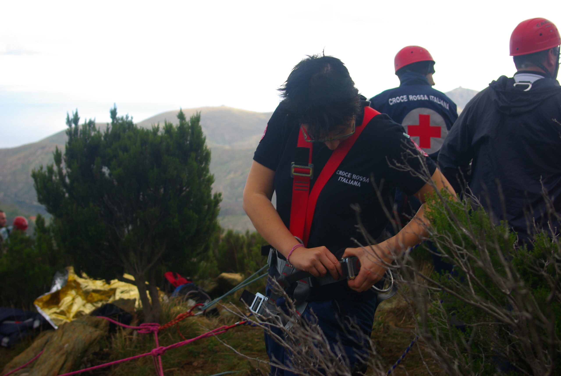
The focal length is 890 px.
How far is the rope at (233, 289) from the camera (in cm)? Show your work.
Endpoints: (201, 309), (268, 267)
Actual span ~ 41.9 cm
Apparent span = sqrt((268 - 201)**2 + (309 - 267)**2) = 79 px
Depth = focal length * actual span / apparent span = 890 * 41.9 / 79 = 472.0 cm
